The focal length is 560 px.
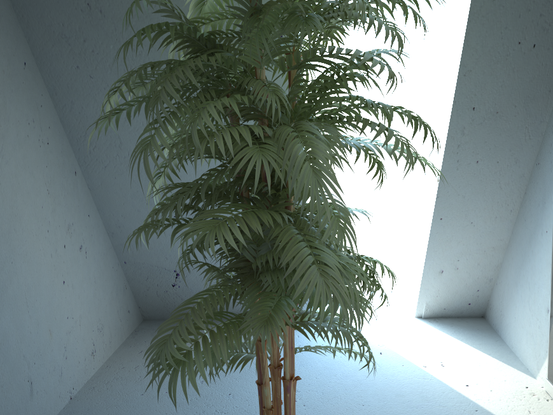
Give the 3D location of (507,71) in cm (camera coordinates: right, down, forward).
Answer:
(97, -57, 234)

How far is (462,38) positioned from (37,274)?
201cm

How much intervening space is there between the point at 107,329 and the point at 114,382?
1.26 feet

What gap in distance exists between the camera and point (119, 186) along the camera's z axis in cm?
291

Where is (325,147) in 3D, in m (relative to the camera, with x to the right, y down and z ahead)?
(0.11, -0.13, 1.26)

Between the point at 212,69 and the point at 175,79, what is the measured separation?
23cm

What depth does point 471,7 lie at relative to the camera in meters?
2.15

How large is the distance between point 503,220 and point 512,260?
23 centimetres

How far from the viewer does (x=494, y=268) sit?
3243 millimetres

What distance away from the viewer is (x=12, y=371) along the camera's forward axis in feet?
7.20

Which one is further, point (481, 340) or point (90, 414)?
point (481, 340)

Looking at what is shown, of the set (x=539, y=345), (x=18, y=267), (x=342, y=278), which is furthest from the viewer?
(x=539, y=345)

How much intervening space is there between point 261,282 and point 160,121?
588mm

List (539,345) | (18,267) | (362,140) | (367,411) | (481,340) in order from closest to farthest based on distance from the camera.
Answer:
(362,140) → (18,267) → (367,411) → (539,345) → (481,340)

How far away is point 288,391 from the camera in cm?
174

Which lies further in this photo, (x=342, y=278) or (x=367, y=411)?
(x=367, y=411)

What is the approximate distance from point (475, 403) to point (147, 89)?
192cm

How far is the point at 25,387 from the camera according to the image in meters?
2.29

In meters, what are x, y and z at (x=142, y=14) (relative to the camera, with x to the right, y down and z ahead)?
(-0.53, -0.76, 2.24)

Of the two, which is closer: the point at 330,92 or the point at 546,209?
the point at 330,92

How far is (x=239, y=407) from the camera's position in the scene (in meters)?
2.55

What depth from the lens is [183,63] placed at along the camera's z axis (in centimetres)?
151

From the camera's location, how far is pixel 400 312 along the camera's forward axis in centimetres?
369
